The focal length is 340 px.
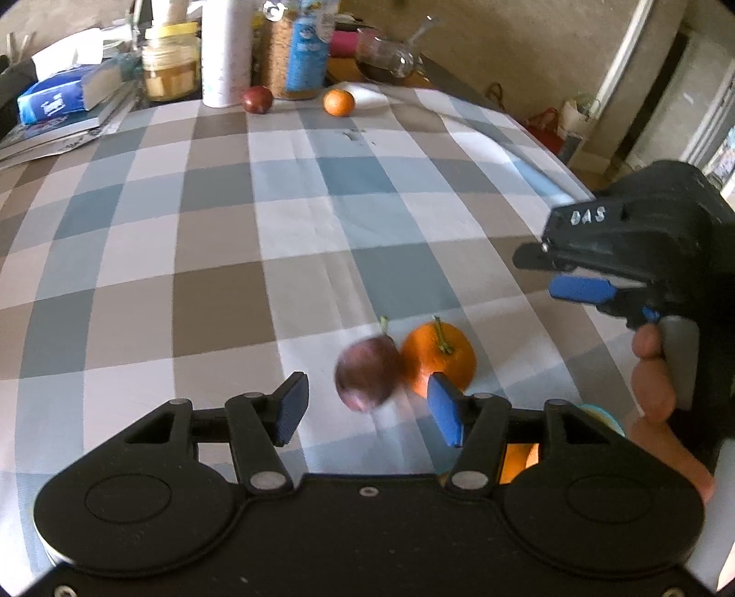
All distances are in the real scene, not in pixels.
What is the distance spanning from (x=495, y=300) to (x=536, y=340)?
43 mm

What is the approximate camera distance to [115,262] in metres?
0.196

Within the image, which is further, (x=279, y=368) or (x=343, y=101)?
(x=343, y=101)

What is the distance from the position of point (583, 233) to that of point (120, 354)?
10.00 inches

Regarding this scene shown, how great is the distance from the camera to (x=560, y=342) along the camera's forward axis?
0.763 feet

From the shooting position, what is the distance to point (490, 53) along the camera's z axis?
1.388 metres

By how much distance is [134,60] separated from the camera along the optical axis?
38.0 cm

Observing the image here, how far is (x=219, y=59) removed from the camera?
300mm

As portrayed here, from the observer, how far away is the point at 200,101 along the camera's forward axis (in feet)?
1.171

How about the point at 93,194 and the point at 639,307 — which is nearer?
the point at 639,307

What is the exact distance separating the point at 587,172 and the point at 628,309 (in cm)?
286.1

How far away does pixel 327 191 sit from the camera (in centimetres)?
27.9

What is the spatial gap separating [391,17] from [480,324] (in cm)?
157.4

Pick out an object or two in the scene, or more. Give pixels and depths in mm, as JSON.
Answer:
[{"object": "yellow-lidded jar", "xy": [170, 64], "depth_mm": 310}, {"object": "checked tablecloth", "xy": [230, 239], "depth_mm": 228}, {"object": "white bottle", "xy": [228, 51], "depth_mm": 295}]

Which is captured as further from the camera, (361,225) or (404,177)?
(404,177)

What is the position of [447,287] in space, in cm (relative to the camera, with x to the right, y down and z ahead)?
(5.5, -0.9, 24.1)

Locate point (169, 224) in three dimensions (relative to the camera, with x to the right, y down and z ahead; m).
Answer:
(-0.154, -0.057, 0.225)

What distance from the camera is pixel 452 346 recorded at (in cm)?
17.2
